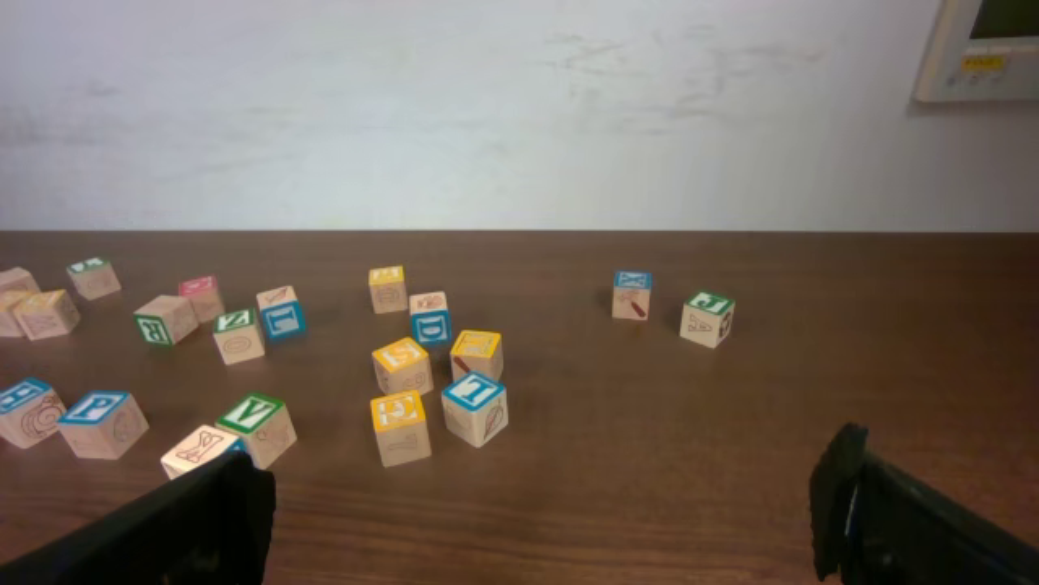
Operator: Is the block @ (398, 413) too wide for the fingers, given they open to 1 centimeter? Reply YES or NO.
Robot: YES
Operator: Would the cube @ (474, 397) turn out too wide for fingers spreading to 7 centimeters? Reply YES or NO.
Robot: NO
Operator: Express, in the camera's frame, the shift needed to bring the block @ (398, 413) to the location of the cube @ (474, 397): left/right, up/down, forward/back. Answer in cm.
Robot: 4.5 right, 0.8 up and 1.0 forward
